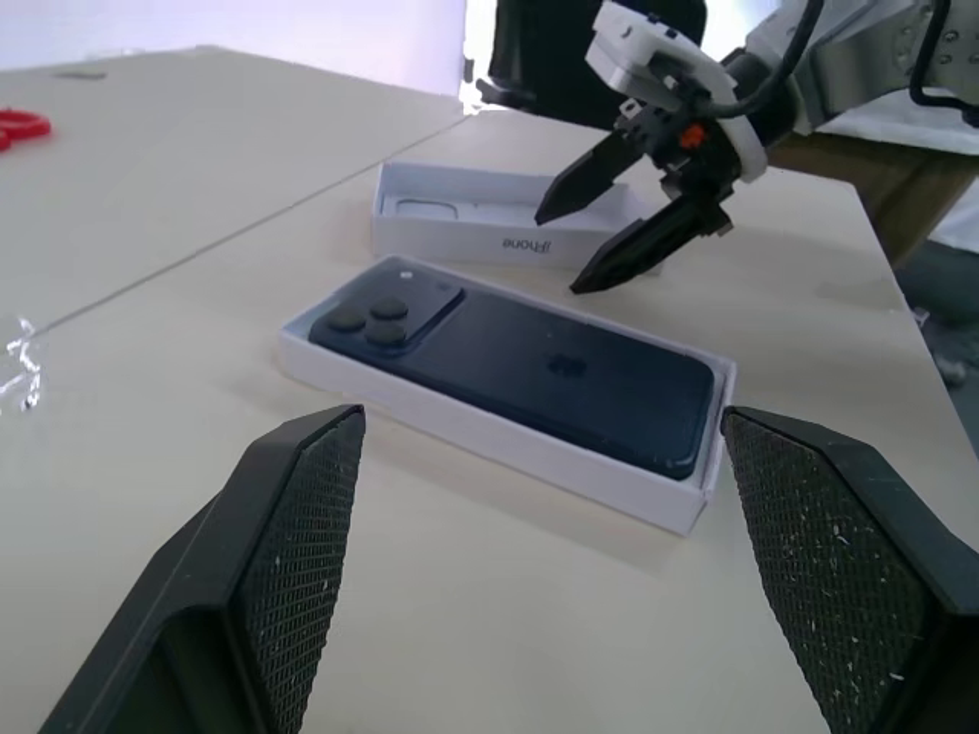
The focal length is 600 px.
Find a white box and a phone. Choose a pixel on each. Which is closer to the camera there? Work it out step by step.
White box: pixel (667, 503), depth ≈ 19.9 cm
Phone: pixel (566, 358), depth ≈ 24.3 cm
Comparison: 19.9 < 24.3
Closer: white box
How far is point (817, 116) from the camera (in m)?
0.308
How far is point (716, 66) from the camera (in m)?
0.270
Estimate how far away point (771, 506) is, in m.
0.088
